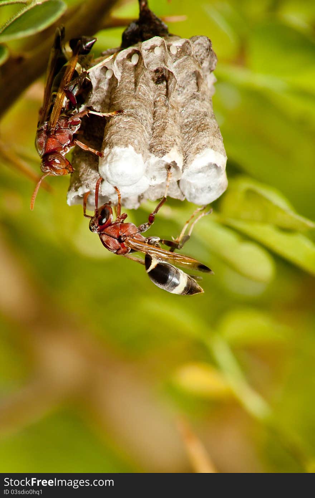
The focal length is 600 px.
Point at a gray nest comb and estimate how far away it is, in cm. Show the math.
Position in the image: (153, 125)
Edge pixels: (130, 207), (178, 37)
Span in pixels = sqrt((178 - 130)**2 + (207 - 37)**2) = 177 px
Physical span ~ 2.1 cm
Distance from the camera = focal length * physical span / span in pixels = 600 * 2.1 / 177 = 7.1 cm
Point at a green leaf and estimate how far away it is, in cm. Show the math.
Position in the image: (237, 251)
Edge pixels: (197, 224), (271, 276)
Span in pixels = sqrt((271 - 197)**2 + (276 - 224)**2) = 90 px
Physical span ~ 1.3 cm
Distance from the camera = focal length * physical span / span in pixels = 600 * 1.3 / 90 = 8.7 cm
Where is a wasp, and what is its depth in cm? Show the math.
Position in the image: (63, 108)
Edge pixels: (32, 208), (72, 39)
Span in pixels = sqrt((72 - 32)**2 + (208 - 39)**2) = 174 px
Physical span ~ 2.1 cm
Distance from the camera = focal length * physical span / span in pixels = 600 * 2.1 / 174 = 7.2 cm
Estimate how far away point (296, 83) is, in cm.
9.7
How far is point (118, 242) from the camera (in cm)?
8.4
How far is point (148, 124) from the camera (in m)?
0.07
